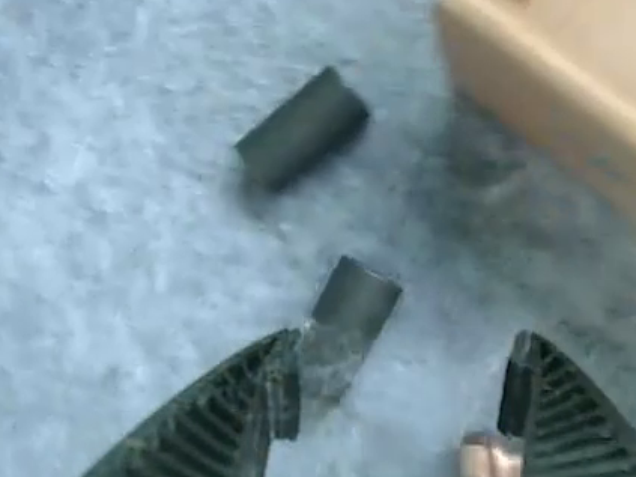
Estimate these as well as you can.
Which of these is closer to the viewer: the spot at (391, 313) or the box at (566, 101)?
the box at (566, 101)
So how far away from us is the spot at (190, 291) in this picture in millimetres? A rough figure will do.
around 192 mm
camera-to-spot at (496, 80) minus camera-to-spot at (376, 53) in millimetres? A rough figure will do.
around -41 mm
